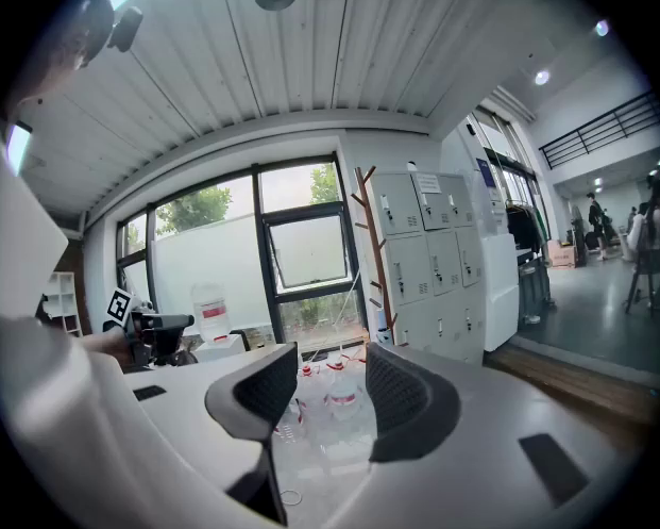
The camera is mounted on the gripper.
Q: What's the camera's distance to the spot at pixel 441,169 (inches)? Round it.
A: About 65 inches.
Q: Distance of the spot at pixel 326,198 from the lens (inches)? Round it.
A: About 72 inches.
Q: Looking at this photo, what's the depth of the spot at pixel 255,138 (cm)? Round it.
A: About 139 centimeters.
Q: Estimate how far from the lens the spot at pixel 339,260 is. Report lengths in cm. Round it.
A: About 196 centimeters.
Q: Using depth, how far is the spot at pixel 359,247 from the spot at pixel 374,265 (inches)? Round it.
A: About 15 inches.
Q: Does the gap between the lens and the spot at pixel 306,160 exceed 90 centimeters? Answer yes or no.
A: Yes.
